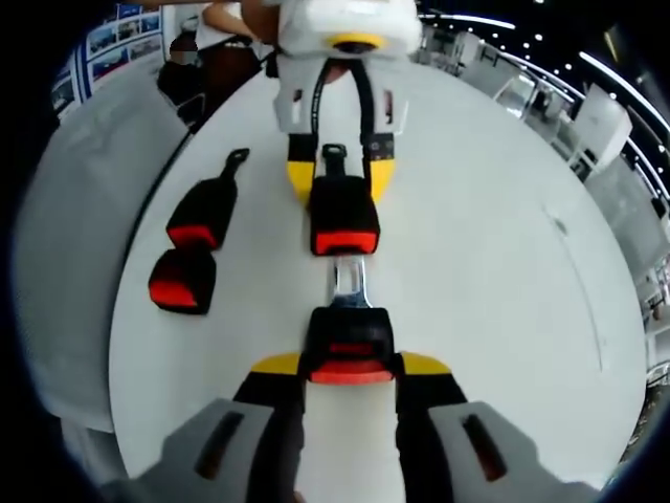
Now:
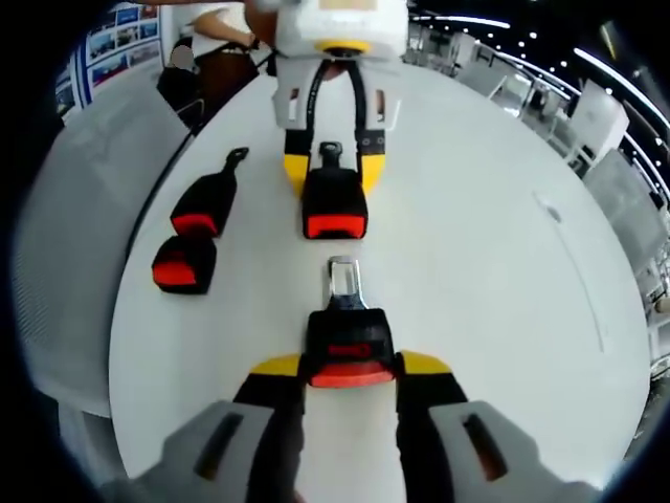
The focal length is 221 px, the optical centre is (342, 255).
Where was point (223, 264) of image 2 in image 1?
[223, 278]
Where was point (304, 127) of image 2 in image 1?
[308, 131]
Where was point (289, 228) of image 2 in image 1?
[294, 241]
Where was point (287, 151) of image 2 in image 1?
[291, 157]
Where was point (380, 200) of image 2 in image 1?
[389, 211]
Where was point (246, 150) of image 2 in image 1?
[247, 151]
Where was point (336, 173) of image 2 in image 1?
[343, 181]
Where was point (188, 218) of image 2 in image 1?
[185, 230]
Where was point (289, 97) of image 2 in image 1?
[292, 99]
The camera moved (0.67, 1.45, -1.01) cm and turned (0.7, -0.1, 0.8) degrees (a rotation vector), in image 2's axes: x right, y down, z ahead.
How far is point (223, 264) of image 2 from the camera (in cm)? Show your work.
Same point in image 1: (223, 278)
Lens distortion: too large to triangulate
Estimated depth ≈ 16.2 cm
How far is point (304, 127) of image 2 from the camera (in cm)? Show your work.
Same point in image 1: (308, 131)
Lens distortion: too large to triangulate
Estimated depth ≈ 14.6 cm
